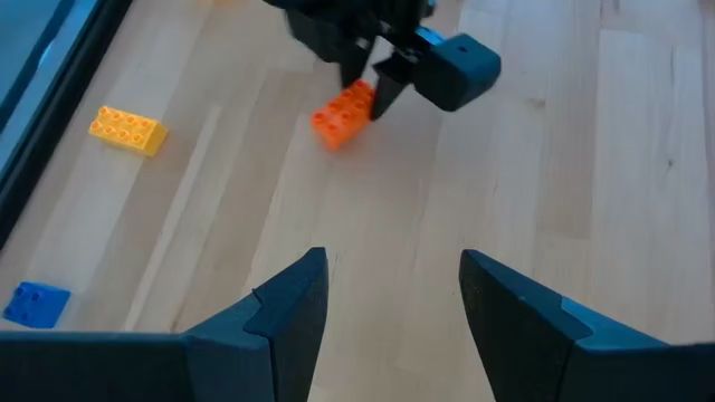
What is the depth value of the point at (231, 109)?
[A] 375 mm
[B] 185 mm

A

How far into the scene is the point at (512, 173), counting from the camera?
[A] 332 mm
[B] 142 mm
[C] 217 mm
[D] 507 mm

A

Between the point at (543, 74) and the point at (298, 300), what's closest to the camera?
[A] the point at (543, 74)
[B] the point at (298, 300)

B

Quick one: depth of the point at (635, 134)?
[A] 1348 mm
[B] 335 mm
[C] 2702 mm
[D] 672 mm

B

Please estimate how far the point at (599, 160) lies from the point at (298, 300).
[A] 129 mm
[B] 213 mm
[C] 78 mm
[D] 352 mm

D

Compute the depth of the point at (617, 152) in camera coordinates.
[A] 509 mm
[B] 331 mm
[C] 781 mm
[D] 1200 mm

B

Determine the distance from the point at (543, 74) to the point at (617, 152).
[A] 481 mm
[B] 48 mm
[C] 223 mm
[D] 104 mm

D

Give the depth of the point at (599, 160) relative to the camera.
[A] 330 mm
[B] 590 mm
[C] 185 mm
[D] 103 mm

A

